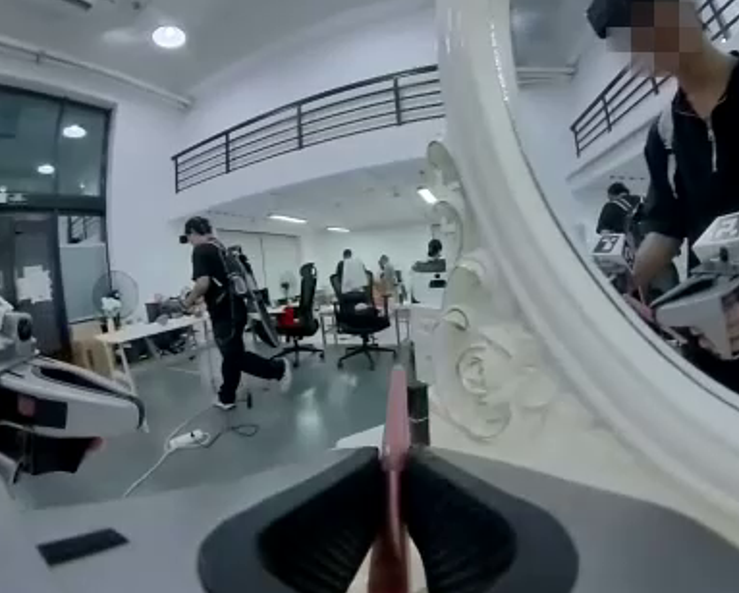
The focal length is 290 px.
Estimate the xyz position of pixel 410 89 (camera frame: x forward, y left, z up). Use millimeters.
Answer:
(3385, -491, 2724)

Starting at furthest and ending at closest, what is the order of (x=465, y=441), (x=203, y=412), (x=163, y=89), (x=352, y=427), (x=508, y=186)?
(x=163, y=89) > (x=203, y=412) > (x=352, y=427) > (x=465, y=441) > (x=508, y=186)

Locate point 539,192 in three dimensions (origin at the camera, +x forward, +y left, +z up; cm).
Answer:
(21.0, -13.8, 8.7)

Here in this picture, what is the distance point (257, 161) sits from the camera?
413.7 cm

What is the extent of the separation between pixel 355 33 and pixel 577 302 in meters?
5.07

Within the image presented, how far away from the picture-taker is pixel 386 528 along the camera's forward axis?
0.09 metres

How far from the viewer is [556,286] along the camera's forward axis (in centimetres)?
18.1

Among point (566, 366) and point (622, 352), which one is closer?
point (622, 352)

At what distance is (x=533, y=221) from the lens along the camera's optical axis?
198mm

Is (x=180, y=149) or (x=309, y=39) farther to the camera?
(x=180, y=149)

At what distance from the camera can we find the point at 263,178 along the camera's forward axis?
13.548 feet

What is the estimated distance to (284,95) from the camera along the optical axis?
12.794 ft

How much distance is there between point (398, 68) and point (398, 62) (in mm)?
99

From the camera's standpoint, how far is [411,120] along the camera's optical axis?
11.245 ft

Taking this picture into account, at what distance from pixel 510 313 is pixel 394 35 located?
4816 millimetres

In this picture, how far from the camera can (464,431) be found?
29.2 cm

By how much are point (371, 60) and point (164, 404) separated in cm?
479.6

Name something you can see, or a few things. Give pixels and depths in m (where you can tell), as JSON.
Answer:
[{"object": "person", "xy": [215, 311]}, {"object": "slim pink stick", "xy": [388, 541], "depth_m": 0.086}]
